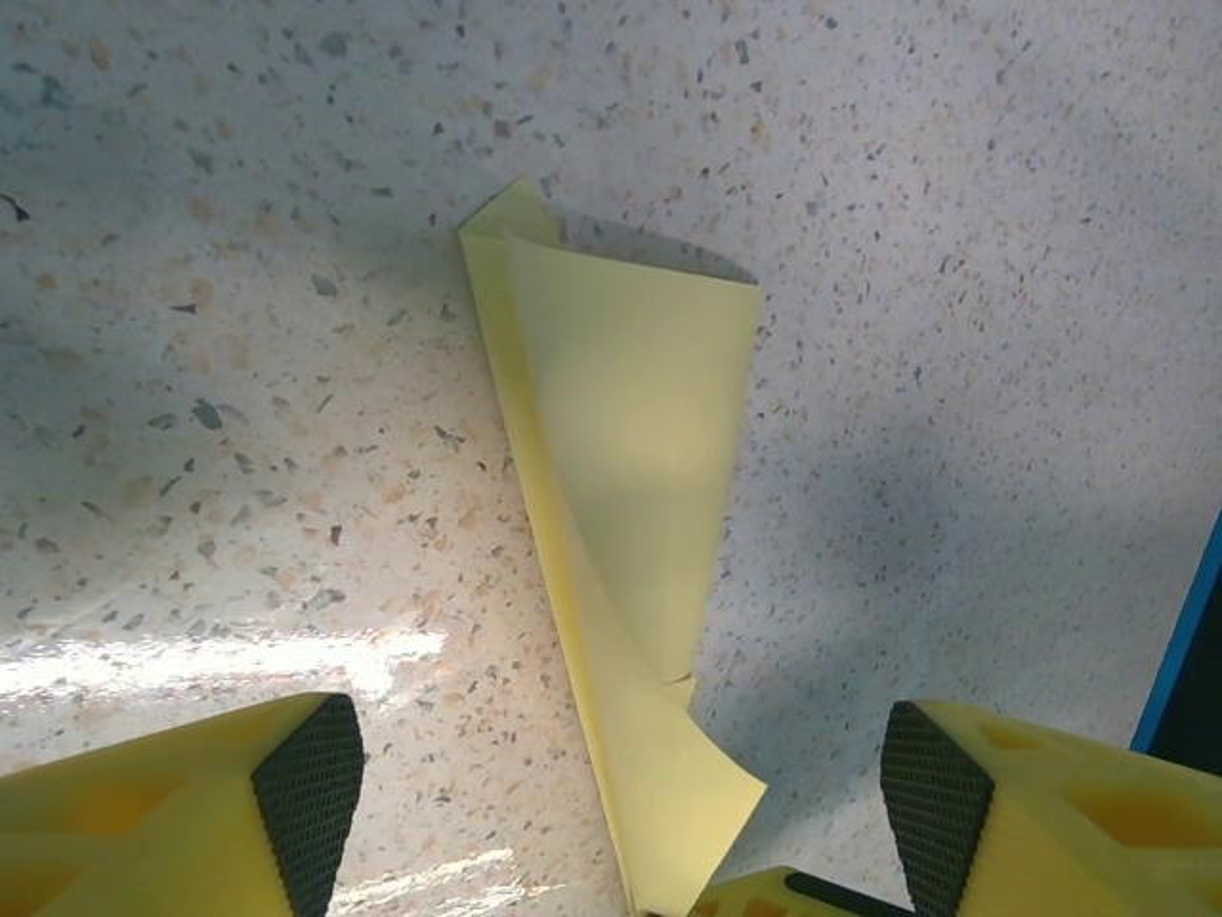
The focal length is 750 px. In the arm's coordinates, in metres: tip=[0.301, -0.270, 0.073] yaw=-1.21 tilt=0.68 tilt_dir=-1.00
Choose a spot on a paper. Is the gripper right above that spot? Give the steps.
Paper: pixel (617, 358)
Where the gripper would land: (416, 553)
Offset right in the image ≈ 0.045 m
Offset up in the image ≈ 0.032 m
Image right, in the arm's axes = (cos(yaw), sin(yaw)) = (cos(-1.21), sin(-1.21)) = (0.353, -0.936)
Image up, in the arm's axes = (-sin(yaw), cos(yaw)) = (0.936, 0.353)
Move = offset right × image right + offset up × image up = 0.045 × (0.353, -0.936) + 0.032 × (0.936, 0.353) = (0.046, -0.031) m
New position = tip + move = (0.301, -0.270) + (0.046, -0.031) = (0.347, -0.301) m
Length of the move = √(0.046² + (-0.031)²) = 0.055 m
Lined up (within 0.02 m)? 0.055 ≥ 0.02, so no
